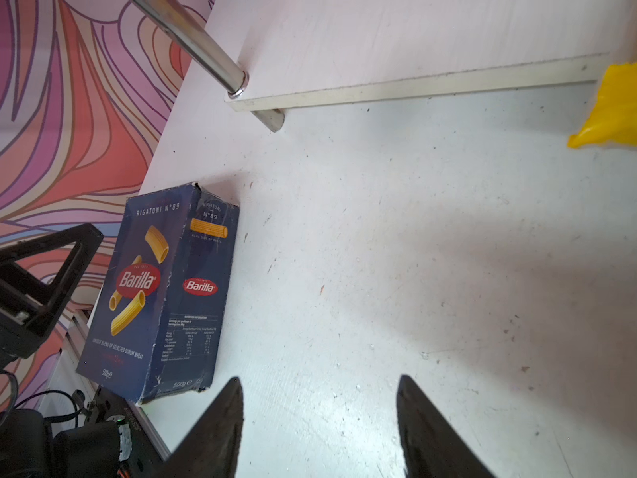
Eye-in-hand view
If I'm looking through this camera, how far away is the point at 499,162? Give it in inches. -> 7.6 in.
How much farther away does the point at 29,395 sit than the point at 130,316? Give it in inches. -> 8.7 in.
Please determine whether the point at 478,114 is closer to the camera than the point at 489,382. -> No.
